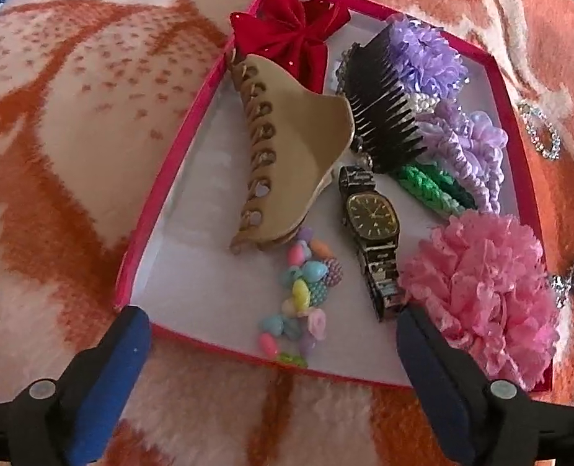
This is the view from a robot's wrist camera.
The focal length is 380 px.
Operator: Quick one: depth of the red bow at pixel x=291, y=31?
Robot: About 23.9cm from the camera.
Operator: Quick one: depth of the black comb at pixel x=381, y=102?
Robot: About 21.3cm from the camera.
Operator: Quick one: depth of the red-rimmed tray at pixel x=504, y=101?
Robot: About 26.0cm from the camera.
